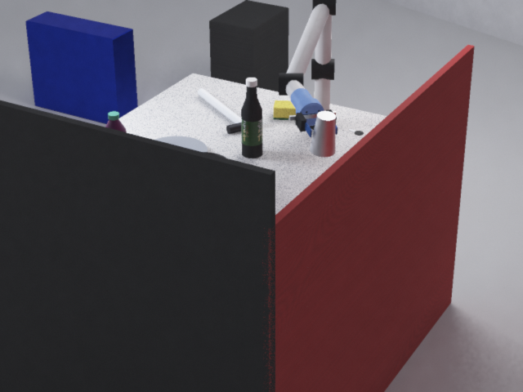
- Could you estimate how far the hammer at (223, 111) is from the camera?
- About 3.5 m.
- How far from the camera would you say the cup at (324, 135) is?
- About 2.8 m.
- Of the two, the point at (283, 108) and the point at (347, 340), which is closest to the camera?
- The point at (347, 340).
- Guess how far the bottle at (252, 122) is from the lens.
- About 3.2 m.
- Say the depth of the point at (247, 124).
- About 3.2 m.
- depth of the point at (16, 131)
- About 2.6 m.
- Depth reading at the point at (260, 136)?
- About 3.2 m.
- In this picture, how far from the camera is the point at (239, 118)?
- About 3.4 m.
